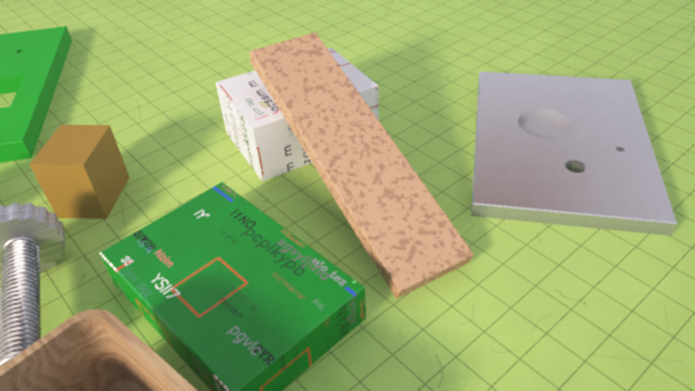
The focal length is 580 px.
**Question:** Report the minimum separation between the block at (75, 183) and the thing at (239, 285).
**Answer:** ~2 inches

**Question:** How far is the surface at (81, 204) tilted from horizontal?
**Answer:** ~90°

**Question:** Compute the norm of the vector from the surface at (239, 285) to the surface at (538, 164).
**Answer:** ~7 inches

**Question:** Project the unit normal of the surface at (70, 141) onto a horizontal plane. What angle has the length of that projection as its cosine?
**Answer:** ~90°

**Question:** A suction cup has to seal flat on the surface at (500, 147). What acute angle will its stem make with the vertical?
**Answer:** ~0°

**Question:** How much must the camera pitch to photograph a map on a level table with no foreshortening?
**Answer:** ~49°

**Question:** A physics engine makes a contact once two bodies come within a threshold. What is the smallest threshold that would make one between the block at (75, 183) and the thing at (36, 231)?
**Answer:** ~1 inch

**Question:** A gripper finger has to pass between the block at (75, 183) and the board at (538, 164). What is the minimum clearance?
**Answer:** ~8 inches

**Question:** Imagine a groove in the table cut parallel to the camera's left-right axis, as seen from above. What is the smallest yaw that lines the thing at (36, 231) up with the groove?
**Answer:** ~67°

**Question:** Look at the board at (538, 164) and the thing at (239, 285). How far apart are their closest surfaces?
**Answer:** ~3 inches

